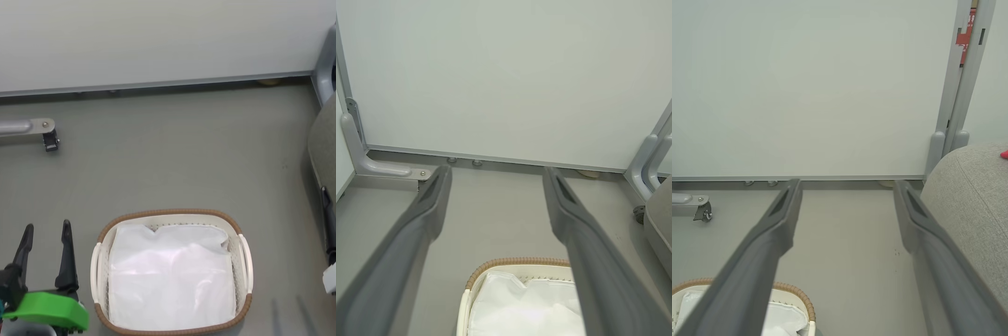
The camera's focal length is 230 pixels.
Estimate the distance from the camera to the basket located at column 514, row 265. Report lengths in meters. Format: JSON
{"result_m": 0.431}
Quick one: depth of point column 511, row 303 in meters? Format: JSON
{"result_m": 0.451}
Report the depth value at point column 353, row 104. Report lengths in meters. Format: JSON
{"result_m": 0.624}
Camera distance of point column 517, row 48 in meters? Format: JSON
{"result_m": 0.580}
